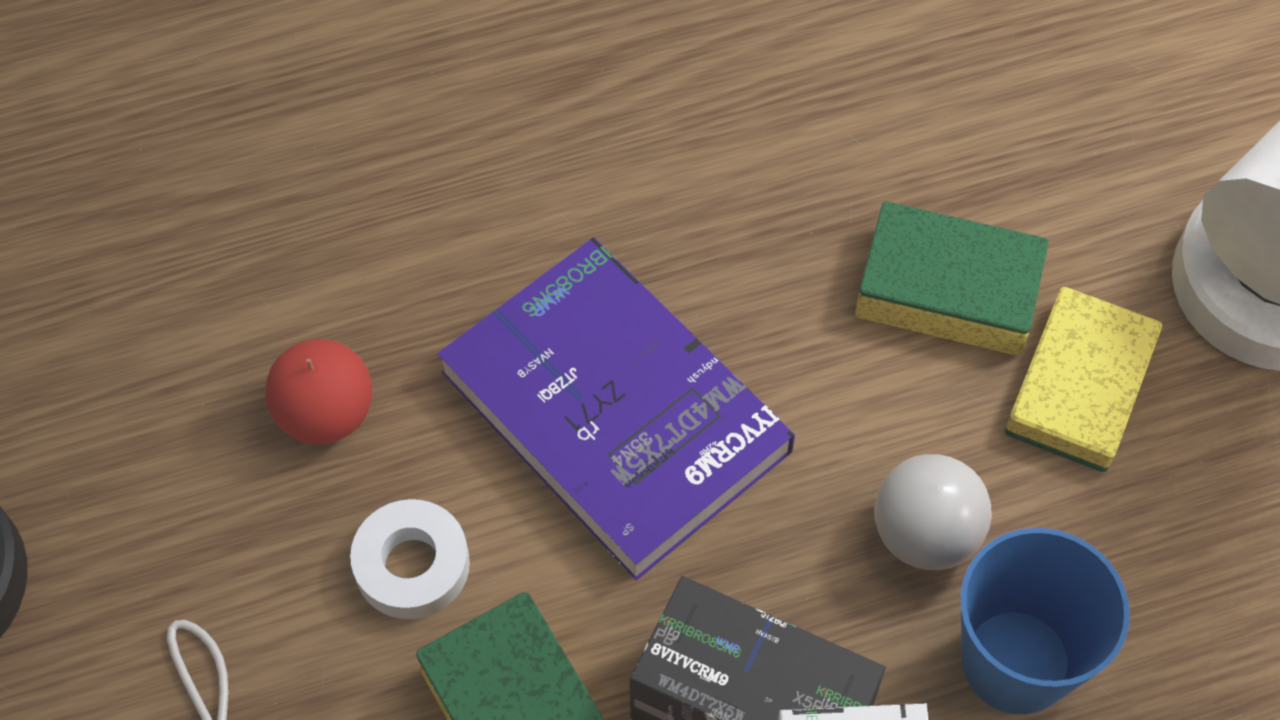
larger camera distance the spot at pixel 857,667 or the sponge seen at 952,278	the sponge seen at 952,278
larger camera distance the spot at pixel 640,130 or the ball seen at 932,512	the spot at pixel 640,130
camera depth of the spot at pixel 642,393	45.4 inches
sensor-to-cup seen at 1039,618 distance	43.6 inches
